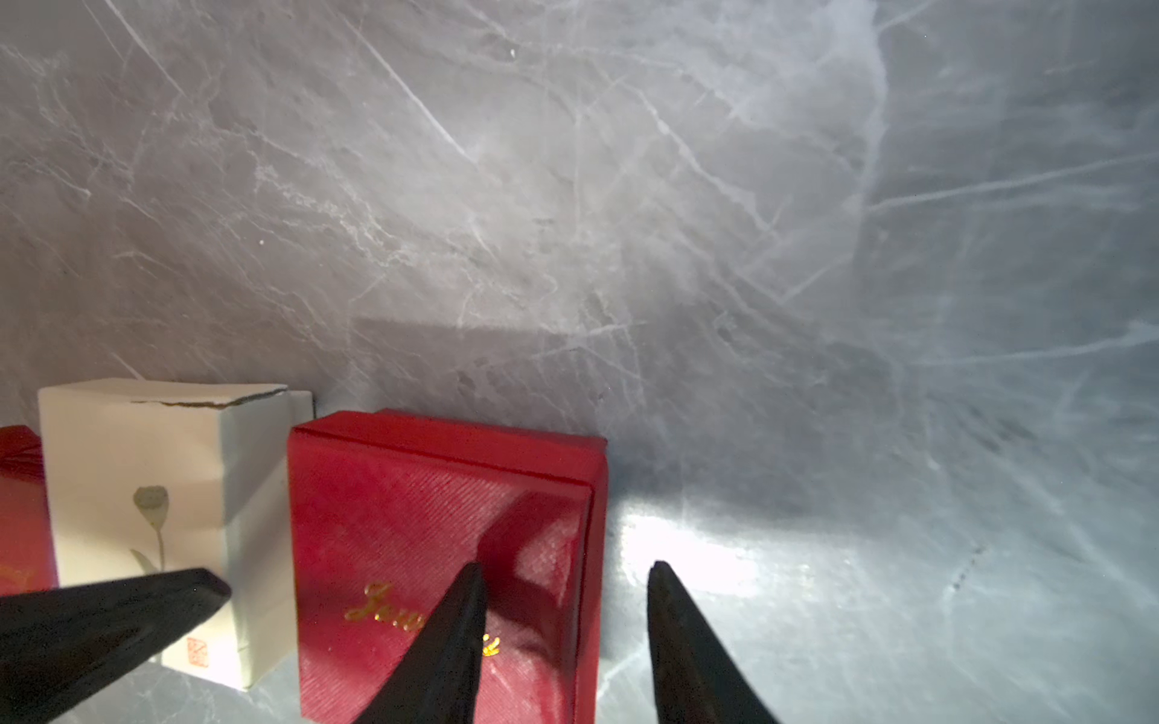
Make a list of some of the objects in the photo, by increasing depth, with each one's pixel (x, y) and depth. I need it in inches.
1. red box: [387, 507]; 4.0 in
2. white cardboard box: [143, 476]; 5.2 in

